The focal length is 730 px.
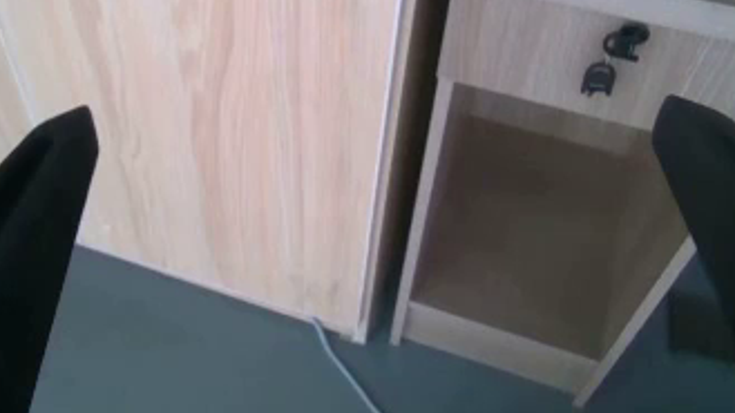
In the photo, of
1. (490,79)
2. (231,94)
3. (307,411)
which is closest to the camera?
(490,79)

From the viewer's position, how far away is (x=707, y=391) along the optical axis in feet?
3.60

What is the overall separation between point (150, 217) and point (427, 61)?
0.46 m

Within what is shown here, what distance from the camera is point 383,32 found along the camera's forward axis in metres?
0.63

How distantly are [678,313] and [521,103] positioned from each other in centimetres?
39.6

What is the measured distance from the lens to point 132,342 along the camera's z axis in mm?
1079

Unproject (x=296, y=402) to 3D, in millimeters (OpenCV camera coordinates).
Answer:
(-102, 280, 1049)

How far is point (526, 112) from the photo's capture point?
3.887 ft

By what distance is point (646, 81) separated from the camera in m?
0.61

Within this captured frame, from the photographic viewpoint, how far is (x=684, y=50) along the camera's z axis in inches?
22.88

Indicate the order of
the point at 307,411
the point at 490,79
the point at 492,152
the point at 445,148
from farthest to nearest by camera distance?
the point at 492,152 > the point at 307,411 > the point at 445,148 > the point at 490,79

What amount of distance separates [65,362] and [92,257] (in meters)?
0.18

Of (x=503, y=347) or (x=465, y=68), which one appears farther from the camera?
(x=503, y=347)

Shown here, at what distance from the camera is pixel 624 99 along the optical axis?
632 millimetres

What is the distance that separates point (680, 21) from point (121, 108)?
571mm

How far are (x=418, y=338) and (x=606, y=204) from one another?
0.35m

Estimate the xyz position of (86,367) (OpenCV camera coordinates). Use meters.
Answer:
(-0.412, 0.238, 1.052)

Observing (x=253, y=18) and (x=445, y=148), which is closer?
(x=253, y=18)

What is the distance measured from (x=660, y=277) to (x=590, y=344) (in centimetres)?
21.9

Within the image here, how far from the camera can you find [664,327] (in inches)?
45.24

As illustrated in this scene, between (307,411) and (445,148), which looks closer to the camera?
(445,148)

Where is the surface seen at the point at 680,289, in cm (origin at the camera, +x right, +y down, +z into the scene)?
(48.5, 12.8, 118.8)

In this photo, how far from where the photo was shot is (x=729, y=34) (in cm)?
54.7
